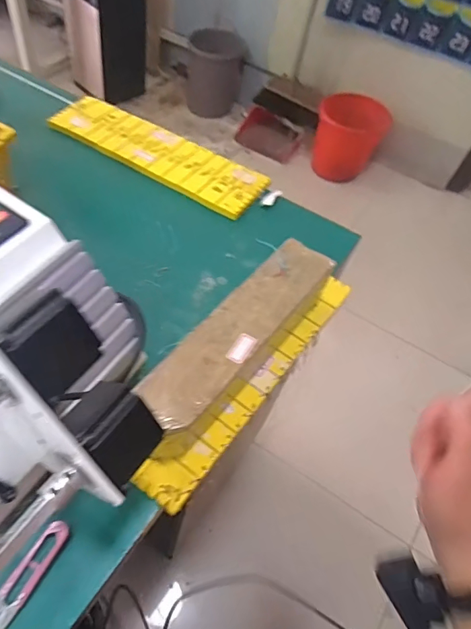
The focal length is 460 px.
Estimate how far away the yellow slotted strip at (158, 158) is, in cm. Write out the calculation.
Opposite edges: (66, 107), (255, 202)
Physical size ≈ 32.3 cm
Size in pixels = √((255 − 66)² + (202 − 107)²) = 212 px
Distance from the camera = focal length × physical size ÷ size in pixels = 460 × 32.3 ÷ 212 = 70.1 cm
